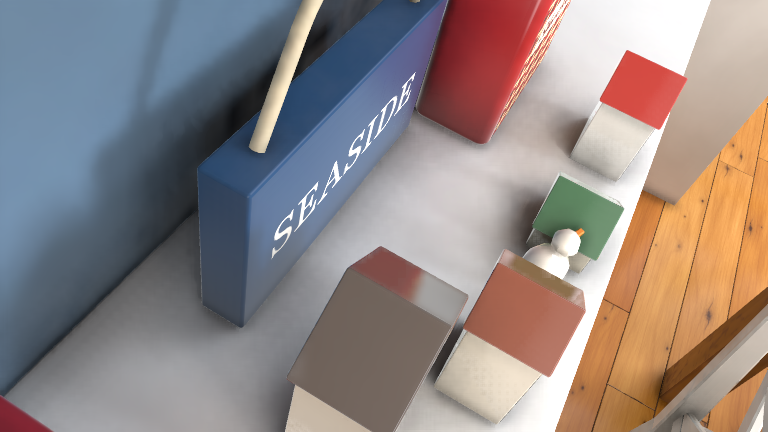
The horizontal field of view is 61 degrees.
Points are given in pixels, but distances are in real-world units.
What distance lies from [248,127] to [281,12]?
0.114 meters

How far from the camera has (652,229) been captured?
6.349 feet

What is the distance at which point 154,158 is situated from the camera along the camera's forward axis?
335mm

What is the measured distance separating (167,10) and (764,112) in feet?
8.706

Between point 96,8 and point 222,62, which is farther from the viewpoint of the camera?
point 222,62

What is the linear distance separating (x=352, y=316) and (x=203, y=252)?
0.111m

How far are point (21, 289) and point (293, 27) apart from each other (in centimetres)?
16.7

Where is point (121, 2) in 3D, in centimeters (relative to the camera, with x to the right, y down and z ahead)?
(-10.3, -8.4, 25.6)

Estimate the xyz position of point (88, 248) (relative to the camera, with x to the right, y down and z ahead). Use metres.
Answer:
(-0.146, 0.016, 0.321)

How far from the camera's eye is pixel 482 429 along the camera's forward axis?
352 mm

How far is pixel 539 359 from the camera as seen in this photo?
0.300 metres

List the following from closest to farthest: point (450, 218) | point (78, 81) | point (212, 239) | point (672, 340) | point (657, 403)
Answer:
point (78, 81) → point (212, 239) → point (450, 218) → point (657, 403) → point (672, 340)

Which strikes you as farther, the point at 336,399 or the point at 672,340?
the point at 672,340

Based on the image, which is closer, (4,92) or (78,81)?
(4,92)

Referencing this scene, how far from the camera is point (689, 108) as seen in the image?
179.6cm

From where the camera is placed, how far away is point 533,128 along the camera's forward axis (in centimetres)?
51.8

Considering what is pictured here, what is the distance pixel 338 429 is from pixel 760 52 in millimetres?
1726

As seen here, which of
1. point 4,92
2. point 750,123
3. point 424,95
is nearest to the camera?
point 4,92

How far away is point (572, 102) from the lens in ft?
1.803

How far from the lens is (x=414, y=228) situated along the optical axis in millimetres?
430

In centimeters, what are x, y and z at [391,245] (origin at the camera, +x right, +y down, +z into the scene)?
(0.5, 1.9, 41.8)

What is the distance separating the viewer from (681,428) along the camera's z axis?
3.171ft

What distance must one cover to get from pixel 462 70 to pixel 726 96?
1546 millimetres
